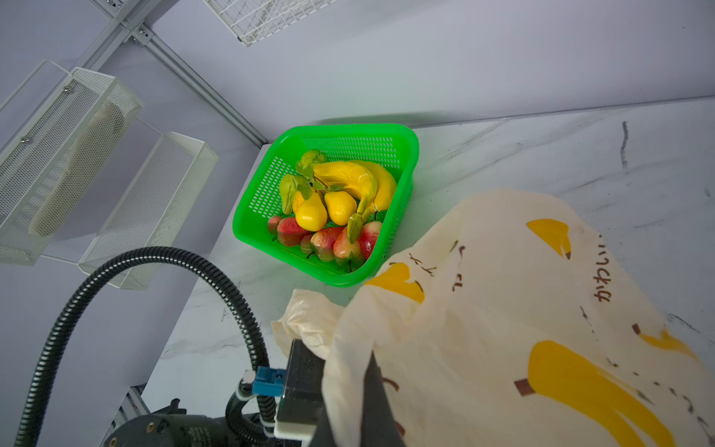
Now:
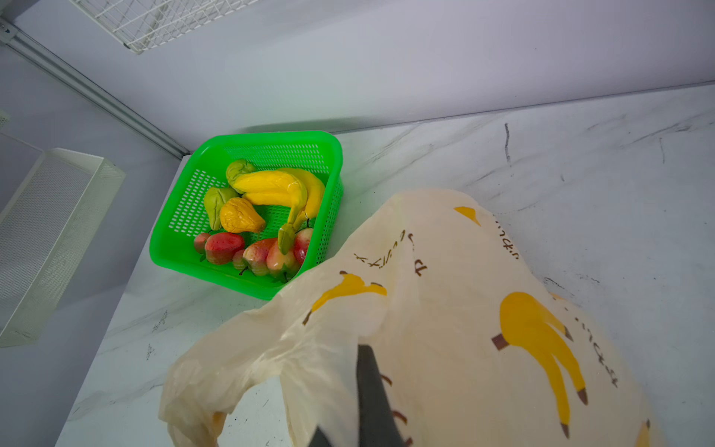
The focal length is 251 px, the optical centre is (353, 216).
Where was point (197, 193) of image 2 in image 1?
[273, 179]
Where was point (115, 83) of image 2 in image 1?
[217, 77]
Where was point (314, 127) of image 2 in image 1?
[387, 121]
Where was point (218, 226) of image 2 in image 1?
[289, 210]
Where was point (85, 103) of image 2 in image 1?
[193, 95]
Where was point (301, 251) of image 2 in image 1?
[367, 243]
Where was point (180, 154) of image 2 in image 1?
[260, 143]
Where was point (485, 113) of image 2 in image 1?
[595, 109]
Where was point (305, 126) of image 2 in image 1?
[378, 119]
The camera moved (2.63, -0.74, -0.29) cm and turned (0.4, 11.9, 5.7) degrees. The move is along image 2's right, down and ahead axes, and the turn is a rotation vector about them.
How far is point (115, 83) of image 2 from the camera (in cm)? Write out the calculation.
In image 1: (217, 77)
Lens distortion: small, but non-square pixels can throw off triangulation
Depth by eye ≈ 56.3 cm
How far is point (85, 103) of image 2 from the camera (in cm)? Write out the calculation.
In image 1: (193, 95)
Lens distortion: small, but non-square pixels can throw off triangulation
Depth by eye ≈ 57.9 cm
